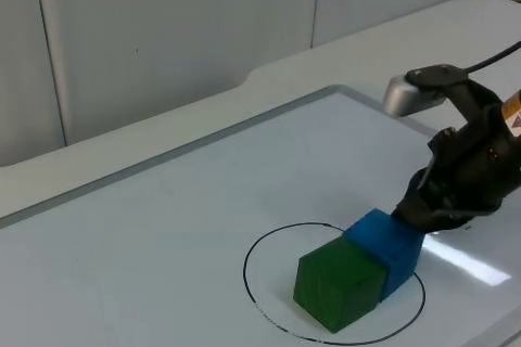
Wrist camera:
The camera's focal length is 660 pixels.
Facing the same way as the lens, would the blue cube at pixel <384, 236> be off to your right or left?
right
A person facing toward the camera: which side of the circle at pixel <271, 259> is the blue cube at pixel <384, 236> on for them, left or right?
left
